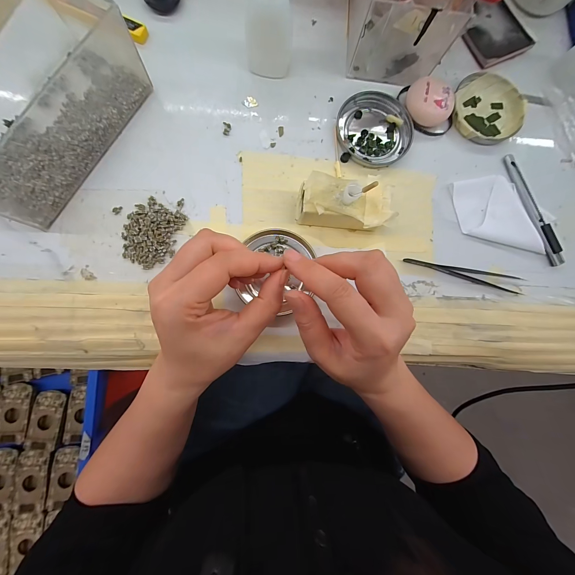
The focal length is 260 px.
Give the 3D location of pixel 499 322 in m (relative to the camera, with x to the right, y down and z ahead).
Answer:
(0.209, 0.035, 0.258)

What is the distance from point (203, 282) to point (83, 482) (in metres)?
0.257

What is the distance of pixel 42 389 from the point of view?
46.8cm

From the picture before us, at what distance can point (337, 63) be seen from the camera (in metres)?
0.285

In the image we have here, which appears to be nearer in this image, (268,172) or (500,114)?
(268,172)

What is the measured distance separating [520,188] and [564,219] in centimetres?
6.0

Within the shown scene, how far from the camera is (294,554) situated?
164 millimetres

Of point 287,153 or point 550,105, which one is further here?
point 550,105

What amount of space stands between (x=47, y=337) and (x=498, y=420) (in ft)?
5.480

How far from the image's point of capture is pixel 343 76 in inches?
11.12

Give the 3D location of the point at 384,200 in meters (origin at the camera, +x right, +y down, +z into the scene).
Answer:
(0.086, -0.077, 0.232)

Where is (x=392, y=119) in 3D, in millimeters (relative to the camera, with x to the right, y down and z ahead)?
(110, -177, 275)

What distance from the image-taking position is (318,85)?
277 millimetres

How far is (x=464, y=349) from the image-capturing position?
25.9cm

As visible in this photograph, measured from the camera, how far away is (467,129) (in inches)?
10.82

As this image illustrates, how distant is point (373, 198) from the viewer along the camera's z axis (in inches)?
9.09

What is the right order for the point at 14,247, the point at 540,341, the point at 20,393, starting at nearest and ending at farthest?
1. the point at 14,247
2. the point at 540,341
3. the point at 20,393

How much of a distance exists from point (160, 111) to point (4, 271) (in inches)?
8.07

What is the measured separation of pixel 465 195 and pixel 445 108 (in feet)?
0.291

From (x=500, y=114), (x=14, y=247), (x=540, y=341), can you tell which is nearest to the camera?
(x=14, y=247)

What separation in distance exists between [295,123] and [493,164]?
0.219 m

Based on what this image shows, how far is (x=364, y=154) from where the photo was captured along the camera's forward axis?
10.69 inches
